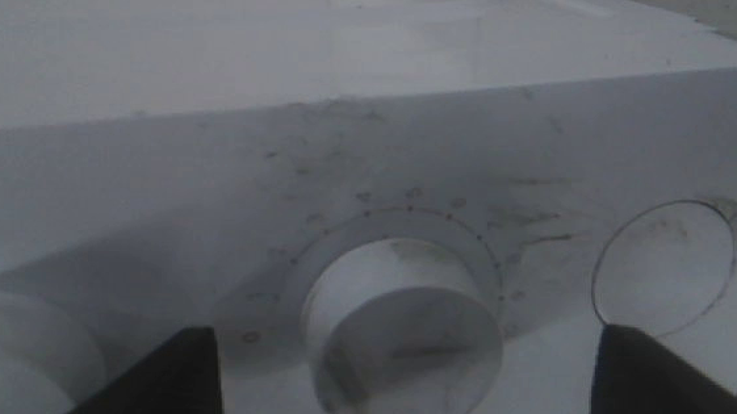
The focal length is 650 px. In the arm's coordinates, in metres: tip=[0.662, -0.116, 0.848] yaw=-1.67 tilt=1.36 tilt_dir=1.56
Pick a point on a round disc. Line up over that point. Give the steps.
Round disc: at (665, 258)
Where the gripper would land: (404, 375)
Error right in the image ≈ -0.017 m (measured parallel to the ground, though from here the point appears right of the landing spot)
Error up in the image ≈ 0.007 m
Image right, in the arm's axes = (cos(yaw), sin(yaw)) = (cos(-1.67), sin(-1.67)) = (-0.099, -0.995)
Image up, in the arm's axes = (-sin(yaw), cos(yaw)) = (0.995, -0.099)
Move = error right · image right + error up · image up = -0.017 · (-0.099, -0.995) + 0.007 · (0.995, -0.099) = (0.009, 0.016) m
New position = tip + move = (0.662, -0.116) + (0.009, 0.016) = (0.671, -0.100) m
Length of the move = √(0.009² + 0.016²) = 0.018 m
Lined up to begin with (within 0.02 m)? 0.018 < 0.02, so yes
